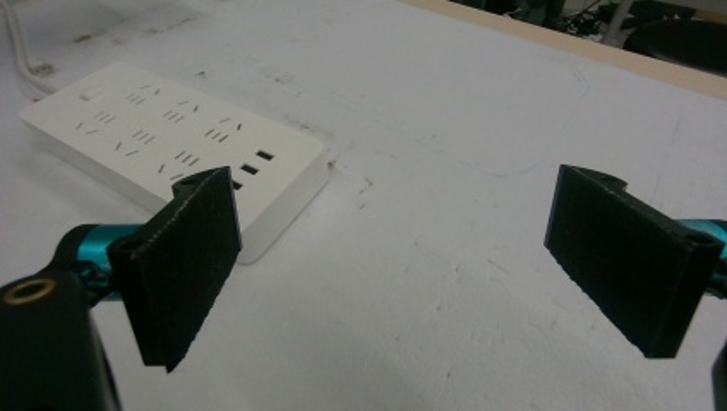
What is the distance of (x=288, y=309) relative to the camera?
0.197 meters

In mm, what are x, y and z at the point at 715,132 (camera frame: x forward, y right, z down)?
(281, 267, -55)

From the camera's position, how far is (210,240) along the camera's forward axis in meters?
0.088

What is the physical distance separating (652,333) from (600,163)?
22.8 centimetres

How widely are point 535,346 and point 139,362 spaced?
19.3 cm

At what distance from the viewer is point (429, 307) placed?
19.6 centimetres

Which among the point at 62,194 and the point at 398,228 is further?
the point at 62,194

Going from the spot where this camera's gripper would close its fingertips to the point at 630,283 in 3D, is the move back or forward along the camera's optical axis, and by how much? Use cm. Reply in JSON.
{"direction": "back", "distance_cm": 3.6}

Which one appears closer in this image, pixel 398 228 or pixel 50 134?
pixel 398 228

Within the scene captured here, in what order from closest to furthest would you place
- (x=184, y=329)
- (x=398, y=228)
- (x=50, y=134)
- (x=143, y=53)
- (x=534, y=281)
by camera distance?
(x=184, y=329)
(x=534, y=281)
(x=398, y=228)
(x=50, y=134)
(x=143, y=53)

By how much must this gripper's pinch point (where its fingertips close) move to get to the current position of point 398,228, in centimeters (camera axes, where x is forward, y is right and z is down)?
(11.6, 1.3, 0.8)

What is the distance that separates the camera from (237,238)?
4.09 inches

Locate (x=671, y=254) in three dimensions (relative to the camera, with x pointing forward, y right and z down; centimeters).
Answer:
(6.7, 5.6, 0.9)

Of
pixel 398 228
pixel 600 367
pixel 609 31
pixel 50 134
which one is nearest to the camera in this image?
pixel 600 367

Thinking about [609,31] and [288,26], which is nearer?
[288,26]

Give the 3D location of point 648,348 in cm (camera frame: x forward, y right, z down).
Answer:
(7.3, 5.6, 2.8)

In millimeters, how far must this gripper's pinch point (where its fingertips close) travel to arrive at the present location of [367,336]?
95

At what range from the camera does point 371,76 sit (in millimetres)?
339

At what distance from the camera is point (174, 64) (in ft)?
1.186

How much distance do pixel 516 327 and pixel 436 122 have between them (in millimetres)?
168

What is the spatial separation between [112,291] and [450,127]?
0.854 feet

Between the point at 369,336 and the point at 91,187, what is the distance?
8.58 inches

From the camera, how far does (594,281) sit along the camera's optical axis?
3.43 inches

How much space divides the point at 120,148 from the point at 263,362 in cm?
16.6

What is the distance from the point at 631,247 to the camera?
7.6 centimetres

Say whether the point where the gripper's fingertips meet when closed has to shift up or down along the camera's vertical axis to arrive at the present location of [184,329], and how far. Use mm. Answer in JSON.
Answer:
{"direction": "down", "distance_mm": 19}

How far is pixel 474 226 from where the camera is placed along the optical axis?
0.750 ft
